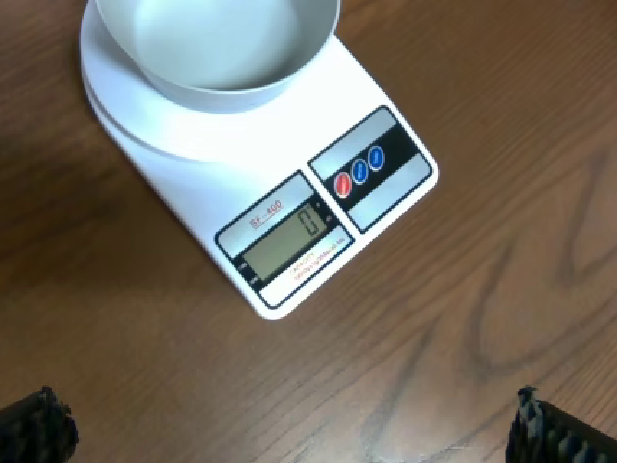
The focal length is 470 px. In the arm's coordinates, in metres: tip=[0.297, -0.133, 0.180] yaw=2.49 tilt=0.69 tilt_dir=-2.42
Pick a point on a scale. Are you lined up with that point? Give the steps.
Scale: at (286, 179)
Spot straight below the gripper: (240, 384)
Gap right in the picture ≈ 0.022 m
Gap up in the picture ≈ 0.118 m
Picture right, in the arm's axes = (cos(yaw), sin(yaw)) = (cos(2.49), sin(2.49)) = (-0.795, 0.606)
Picture up, in the arm's axes = (-sin(yaw), cos(yaw)) = (-0.606, -0.795)
Move = gap right × picture right + gap up × picture up = 0.022 × (-0.795, 0.606) + 0.118 × (-0.606, -0.795) = (-0.089, -0.080) m
Target = tip + move = (0.297, -0.133) + (-0.089, -0.080) = (0.208, -0.213) m
Length of the move = √((-0.089)² + (-0.080)²) = 0.120 m
Lined up (within 0.02 m)? 0.120 ≥ 0.02, so no
